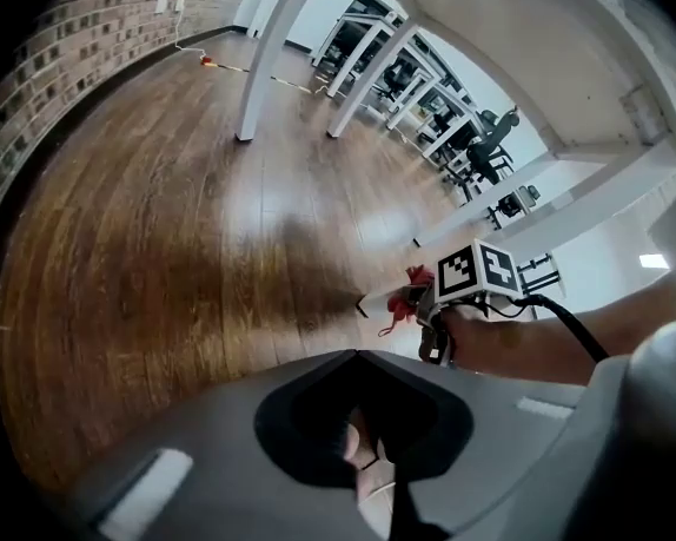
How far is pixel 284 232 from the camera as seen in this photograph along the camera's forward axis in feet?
1.598

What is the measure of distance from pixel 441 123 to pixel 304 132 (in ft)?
7.925

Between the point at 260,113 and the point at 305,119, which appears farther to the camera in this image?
the point at 305,119

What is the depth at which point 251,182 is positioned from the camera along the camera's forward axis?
0.491 metres

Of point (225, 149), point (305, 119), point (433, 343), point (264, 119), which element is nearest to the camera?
point (433, 343)

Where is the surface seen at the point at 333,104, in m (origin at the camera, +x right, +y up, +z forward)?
(-0.060, 1.311, 1.096)

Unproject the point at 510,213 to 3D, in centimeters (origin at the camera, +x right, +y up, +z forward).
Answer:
(345.5, 114.1, 255.5)

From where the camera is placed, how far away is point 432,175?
159.7cm

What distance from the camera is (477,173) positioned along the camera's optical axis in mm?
1612

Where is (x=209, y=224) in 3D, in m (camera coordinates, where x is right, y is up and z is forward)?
(-0.321, 0.111, 0.387)

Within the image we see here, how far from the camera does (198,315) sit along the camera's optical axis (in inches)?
12.31

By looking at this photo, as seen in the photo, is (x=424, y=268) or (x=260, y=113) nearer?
(x=424, y=268)

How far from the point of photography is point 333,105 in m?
1.082

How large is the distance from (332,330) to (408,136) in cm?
246.6

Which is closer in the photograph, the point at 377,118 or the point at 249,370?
the point at 249,370

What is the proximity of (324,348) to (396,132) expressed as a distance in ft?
7.234

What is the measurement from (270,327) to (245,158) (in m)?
0.542

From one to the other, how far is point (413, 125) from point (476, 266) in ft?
11.941

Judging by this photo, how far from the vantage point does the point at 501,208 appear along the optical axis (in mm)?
2675

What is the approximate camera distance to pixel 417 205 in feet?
3.370

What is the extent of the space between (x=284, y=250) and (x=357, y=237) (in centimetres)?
27.4

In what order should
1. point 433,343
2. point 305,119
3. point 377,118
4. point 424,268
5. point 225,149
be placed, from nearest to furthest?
1. point 433,343
2. point 424,268
3. point 225,149
4. point 305,119
5. point 377,118

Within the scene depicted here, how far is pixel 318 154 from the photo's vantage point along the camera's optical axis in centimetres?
70.9
